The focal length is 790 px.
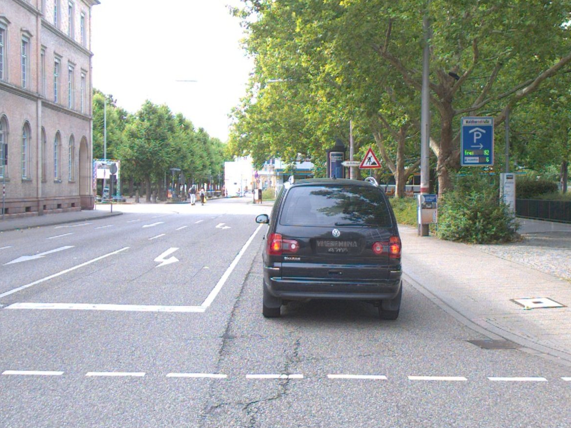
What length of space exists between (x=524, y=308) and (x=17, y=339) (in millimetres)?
6576

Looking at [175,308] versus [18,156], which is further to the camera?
[18,156]

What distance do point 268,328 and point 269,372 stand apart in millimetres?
2146

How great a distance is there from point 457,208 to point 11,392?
18.5 m

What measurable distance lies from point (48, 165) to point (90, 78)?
36.5 feet

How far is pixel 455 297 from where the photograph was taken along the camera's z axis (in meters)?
12.3

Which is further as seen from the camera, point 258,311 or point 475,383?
point 258,311

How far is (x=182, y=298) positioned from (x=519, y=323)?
15.9ft

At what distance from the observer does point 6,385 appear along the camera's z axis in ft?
21.6

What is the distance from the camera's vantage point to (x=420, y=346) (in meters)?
8.53

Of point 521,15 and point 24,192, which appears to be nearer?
point 521,15

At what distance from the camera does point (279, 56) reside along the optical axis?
133 ft

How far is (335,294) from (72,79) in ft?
145

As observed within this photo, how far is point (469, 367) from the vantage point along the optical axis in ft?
24.5

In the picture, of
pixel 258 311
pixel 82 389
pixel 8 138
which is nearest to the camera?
pixel 82 389

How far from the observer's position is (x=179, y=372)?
7.15m

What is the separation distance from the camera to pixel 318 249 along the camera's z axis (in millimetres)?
8944

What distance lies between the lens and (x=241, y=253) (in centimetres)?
1937

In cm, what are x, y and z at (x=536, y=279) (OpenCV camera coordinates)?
(450, 111, 1408)

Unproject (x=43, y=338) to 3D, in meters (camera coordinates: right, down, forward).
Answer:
(-2.58, 1.27, 8.60)

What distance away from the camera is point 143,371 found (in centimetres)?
719

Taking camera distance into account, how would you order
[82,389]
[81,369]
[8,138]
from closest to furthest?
[82,389]
[81,369]
[8,138]

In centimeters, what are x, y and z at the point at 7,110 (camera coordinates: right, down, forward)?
(-1289, -459, 3726)
